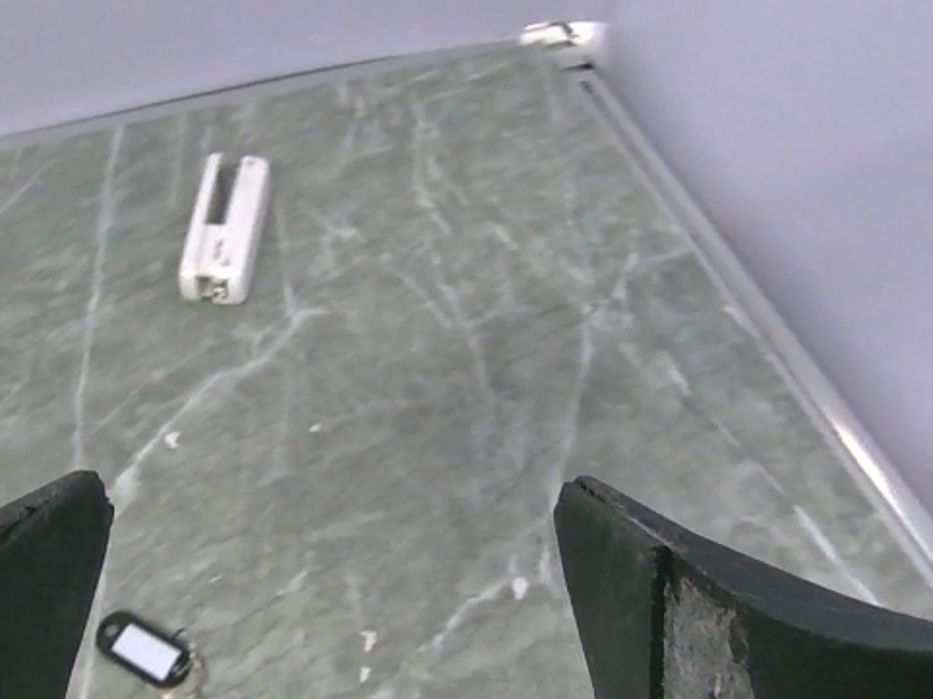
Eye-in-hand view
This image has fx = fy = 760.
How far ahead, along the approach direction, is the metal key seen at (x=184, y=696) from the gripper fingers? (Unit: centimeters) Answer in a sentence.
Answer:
In the pointing direction, the distance still to close between the jaws and the metal key seen at (x=184, y=696) is 3.1 cm.
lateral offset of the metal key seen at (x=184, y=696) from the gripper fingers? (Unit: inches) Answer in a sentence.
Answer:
The off-center distance of the metal key seen at (x=184, y=696) from the gripper centerline is 3.0 in to the left.
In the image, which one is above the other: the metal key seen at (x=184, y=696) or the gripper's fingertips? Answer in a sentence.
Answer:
In the image, the gripper's fingertips are above the metal key seen at (x=184, y=696).
